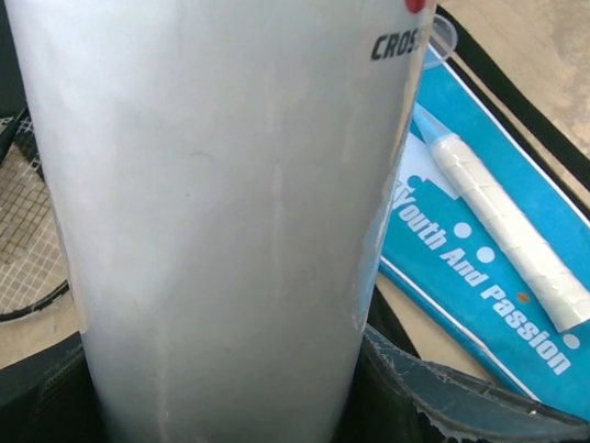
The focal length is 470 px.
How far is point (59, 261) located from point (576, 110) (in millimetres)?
454

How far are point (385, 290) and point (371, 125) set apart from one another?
0.307 meters

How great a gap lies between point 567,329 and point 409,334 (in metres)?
0.099

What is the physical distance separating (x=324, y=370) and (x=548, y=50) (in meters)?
0.452

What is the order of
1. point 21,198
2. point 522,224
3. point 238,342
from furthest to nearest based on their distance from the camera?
point 21,198 → point 522,224 → point 238,342

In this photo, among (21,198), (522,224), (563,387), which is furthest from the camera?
(21,198)

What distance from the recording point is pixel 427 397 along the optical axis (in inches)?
3.24

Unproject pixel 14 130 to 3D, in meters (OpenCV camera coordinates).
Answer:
(-0.264, -0.086, 0.428)

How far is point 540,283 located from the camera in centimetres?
32.4

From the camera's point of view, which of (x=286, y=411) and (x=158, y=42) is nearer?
(x=158, y=42)

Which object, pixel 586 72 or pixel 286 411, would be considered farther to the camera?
pixel 586 72

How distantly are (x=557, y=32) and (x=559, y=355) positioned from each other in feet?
0.966

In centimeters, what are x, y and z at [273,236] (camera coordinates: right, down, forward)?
(-0.3, 0.2, 6.1)

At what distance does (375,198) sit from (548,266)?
301 mm

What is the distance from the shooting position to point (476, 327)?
1.060 feet

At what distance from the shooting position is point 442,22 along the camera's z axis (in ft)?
1.500

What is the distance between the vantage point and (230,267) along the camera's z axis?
0.062 m

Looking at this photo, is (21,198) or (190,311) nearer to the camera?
(190,311)

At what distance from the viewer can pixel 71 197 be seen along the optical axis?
0.206ft

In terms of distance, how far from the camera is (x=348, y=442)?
0.117 m

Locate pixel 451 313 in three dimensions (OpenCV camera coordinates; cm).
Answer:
(10.7, 6.4, 33.0)

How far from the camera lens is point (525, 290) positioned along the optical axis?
0.339 meters

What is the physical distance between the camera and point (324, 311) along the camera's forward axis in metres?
0.073
